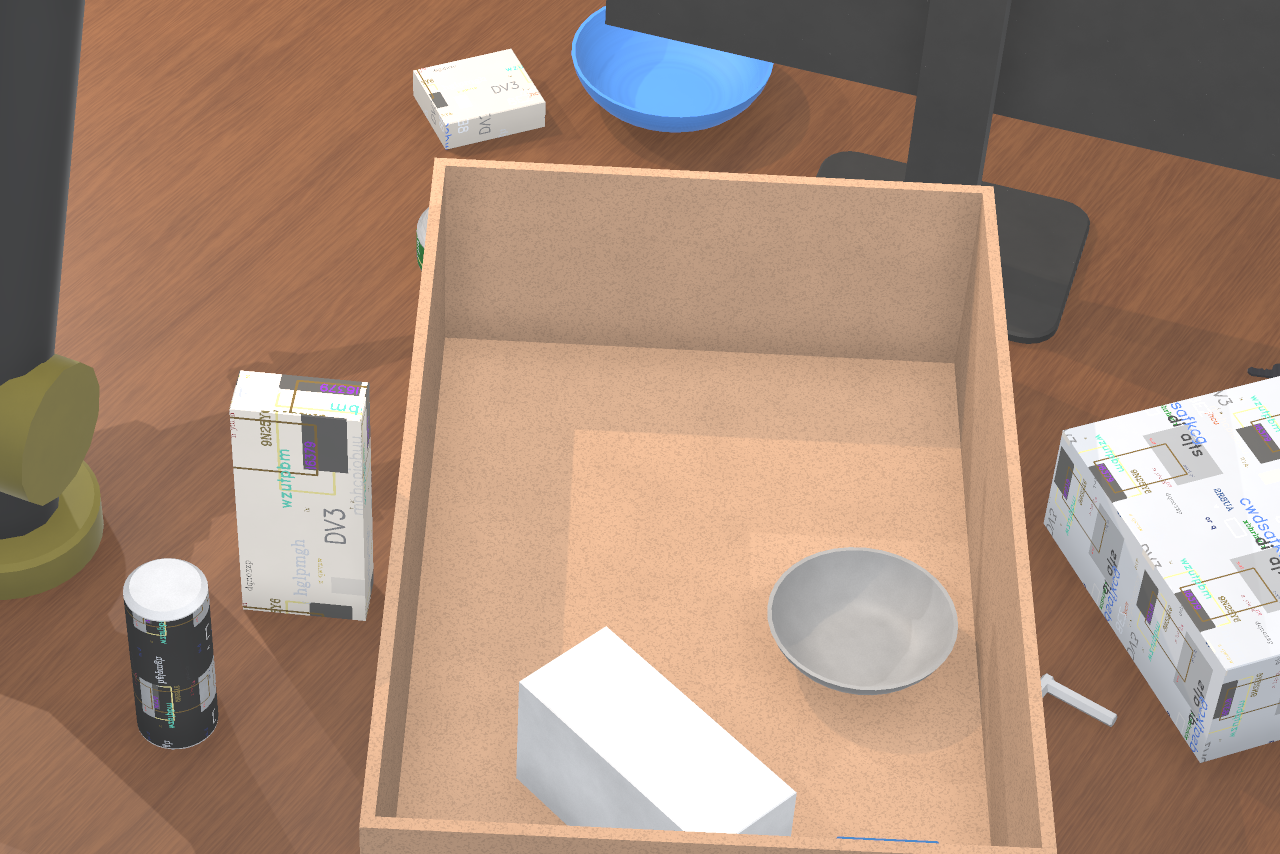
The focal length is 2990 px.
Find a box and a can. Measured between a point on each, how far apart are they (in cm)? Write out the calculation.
Box: pixel (303, 494), depth ≈ 196.2 cm
Can: pixel (171, 652), depth ≈ 188.6 cm
Gap across the image ≈ 12.3 cm
Depth gap = 196.2 - 188.6 = 7.6 cm
Total distance = sqrt(gap across the image^2 + depth gap^2) = sqrt(12.3^2 + 7.6^2) = 14.5 cm
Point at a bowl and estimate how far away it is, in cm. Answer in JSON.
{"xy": [663, 78], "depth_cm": 248.1}
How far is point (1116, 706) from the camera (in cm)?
202.2
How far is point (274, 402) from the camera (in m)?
1.917
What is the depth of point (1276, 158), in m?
2.188
